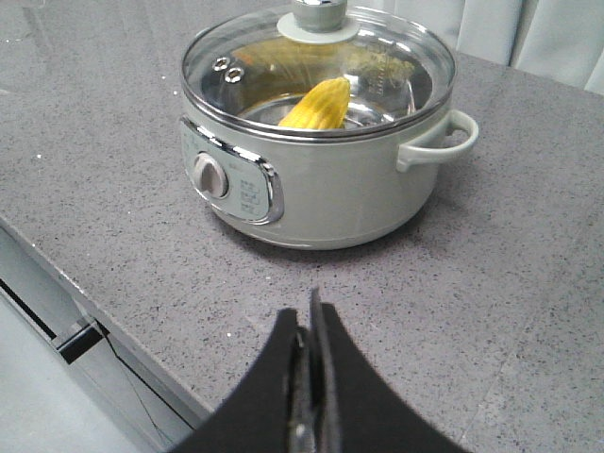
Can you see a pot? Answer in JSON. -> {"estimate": true}
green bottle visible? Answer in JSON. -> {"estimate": false}
